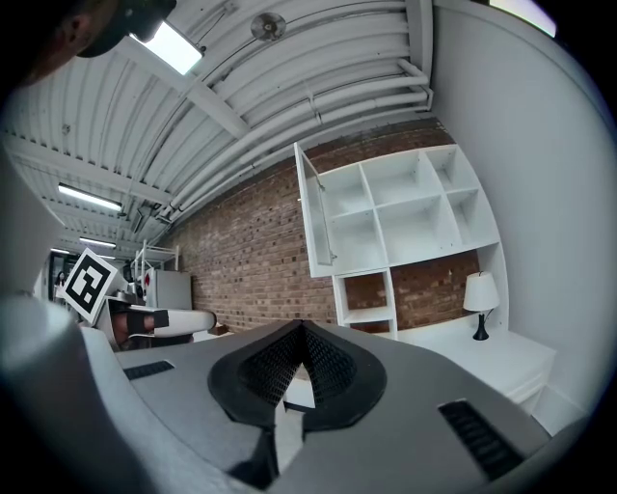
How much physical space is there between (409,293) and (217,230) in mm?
2081

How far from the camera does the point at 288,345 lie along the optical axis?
3.50 inches

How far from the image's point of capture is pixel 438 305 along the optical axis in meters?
0.747

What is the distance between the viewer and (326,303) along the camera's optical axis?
3.439ft

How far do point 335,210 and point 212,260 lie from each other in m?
1.566

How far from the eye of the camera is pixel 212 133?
3.975 feet

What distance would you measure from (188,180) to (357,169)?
2411mm

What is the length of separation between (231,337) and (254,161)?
68.46 inches

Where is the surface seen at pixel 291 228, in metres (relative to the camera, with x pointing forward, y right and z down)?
(1.260, -0.144, -0.168)

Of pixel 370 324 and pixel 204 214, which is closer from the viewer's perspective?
pixel 370 324

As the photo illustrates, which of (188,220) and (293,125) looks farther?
(188,220)

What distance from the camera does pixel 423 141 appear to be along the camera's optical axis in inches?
36.01

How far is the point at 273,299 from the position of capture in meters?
1.217

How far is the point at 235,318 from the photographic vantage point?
1.350 meters

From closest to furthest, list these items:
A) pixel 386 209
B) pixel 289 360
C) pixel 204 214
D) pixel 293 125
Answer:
pixel 289 360 → pixel 386 209 → pixel 293 125 → pixel 204 214

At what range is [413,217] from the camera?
0.843 metres

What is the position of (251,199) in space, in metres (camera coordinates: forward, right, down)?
(1.523, -0.636, -0.539)
